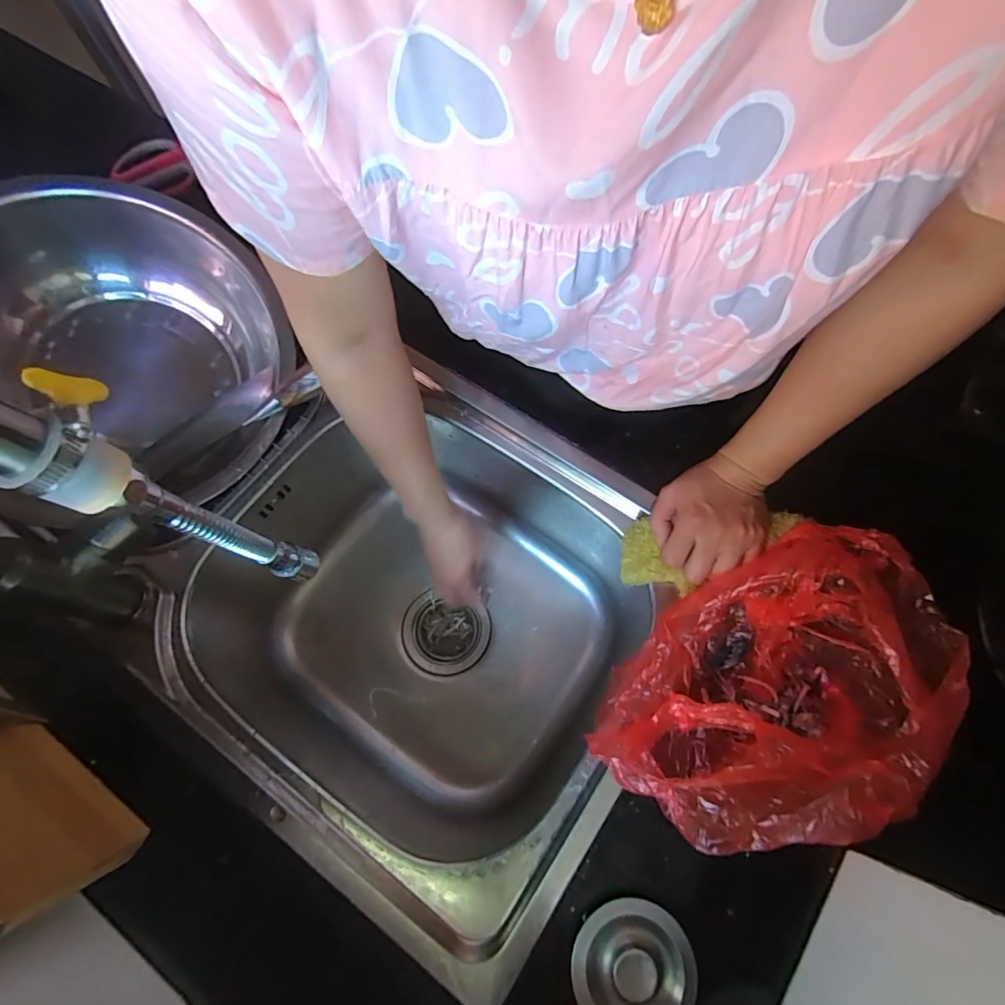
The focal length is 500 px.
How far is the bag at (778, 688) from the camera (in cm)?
36.2
